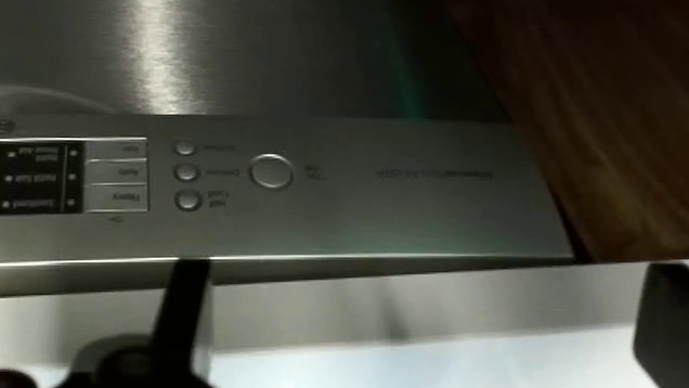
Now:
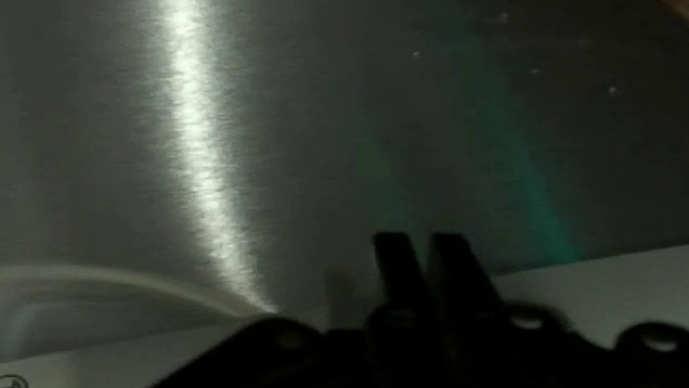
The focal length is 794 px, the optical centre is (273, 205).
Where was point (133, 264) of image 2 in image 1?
[77, 90]
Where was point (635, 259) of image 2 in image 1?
[341, 120]
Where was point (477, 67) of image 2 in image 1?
[308, 19]
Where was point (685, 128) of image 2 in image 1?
[410, 69]
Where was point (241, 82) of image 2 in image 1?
[162, 5]
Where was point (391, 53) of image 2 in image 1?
[260, 3]
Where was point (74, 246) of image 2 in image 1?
[45, 76]
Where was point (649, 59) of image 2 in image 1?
[411, 31]
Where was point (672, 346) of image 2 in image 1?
on the gripper
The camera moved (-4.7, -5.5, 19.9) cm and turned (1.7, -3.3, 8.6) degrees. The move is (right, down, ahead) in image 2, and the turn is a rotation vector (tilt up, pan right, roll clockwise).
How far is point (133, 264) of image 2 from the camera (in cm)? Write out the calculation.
Match in image 1: (77, 90)
Lens distortion: small
Without the rotation = (77, 90) rotated by (-1.7, 3.3, -8.6) degrees = (112, 142)
Shift in y = 142 − 264 = -122 px
Pixels from centre = 142 − 205 = -63 px
Depth = (focal length × move down − pixels from centre × move ahead) / shift = (794 × (-5.5) − (-63) × 19.9) / (-122) = (-4367 − (-1253.7)) / (-122) = -3113.3 / (-122) = 25.5 cm
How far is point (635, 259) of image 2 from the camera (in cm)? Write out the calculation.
Match in image 1: (341, 120)
Lens distortion: small
Without the rotation = (341, 120) rotated by (-1.7, 3.3, -8.6) degrees = (375, 131)
Shift in x = 375 − 635 = -260 px
Pixels from centre = 375 − 273 = 102 px
Depth = (focal length × move right − pixels from centre × move ahead) / shift = (794 × (-4.7) − 102 × 19.9) / (-260) = (-3731.8 − 2029.8) / (-260) = -5761.6 / (-260) = 22.2 cm
